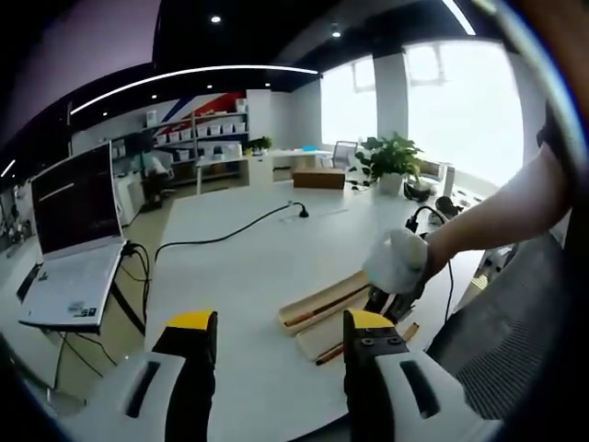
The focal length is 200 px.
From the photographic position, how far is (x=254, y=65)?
121.30 inches

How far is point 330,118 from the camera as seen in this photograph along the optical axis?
3.886m

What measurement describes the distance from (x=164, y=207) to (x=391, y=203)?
3925 millimetres

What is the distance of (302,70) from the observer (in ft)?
11.256

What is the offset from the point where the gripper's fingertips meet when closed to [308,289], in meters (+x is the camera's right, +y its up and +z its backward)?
(0.049, -0.092, -0.273)

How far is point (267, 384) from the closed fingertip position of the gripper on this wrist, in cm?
20.4

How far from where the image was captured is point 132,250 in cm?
35.4

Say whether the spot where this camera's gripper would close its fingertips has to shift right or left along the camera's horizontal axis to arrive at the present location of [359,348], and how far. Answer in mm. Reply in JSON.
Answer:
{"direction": "right", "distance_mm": 35}

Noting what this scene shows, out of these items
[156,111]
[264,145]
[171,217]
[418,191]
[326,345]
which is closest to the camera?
[326,345]

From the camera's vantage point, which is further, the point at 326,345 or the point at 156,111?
the point at 156,111

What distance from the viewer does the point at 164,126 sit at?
13.809ft

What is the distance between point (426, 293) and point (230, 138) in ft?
17.764

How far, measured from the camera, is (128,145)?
263.3 centimetres

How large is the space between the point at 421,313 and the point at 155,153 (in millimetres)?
5875

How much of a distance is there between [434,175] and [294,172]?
5.321 feet

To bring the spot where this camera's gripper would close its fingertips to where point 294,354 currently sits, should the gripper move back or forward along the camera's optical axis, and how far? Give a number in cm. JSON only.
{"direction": "forward", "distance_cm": 13.5}

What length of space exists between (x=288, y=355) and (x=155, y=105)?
635.9cm

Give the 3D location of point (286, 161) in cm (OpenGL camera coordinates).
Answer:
(-1.4, 158.6, -488.7)

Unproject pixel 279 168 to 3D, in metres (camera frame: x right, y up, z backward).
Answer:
(-0.209, 1.447, -5.019)

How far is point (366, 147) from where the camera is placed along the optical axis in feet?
3.429

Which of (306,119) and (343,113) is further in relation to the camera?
(306,119)

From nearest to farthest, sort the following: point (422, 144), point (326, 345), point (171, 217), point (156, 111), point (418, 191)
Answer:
point (326, 345), point (171, 217), point (418, 191), point (422, 144), point (156, 111)

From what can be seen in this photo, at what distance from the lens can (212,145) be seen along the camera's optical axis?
4679 mm

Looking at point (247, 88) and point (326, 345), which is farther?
point (247, 88)

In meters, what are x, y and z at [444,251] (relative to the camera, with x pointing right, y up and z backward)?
(0.205, -0.038, -0.191)

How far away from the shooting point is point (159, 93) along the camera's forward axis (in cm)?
374.3

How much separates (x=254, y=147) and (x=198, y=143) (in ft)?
7.625
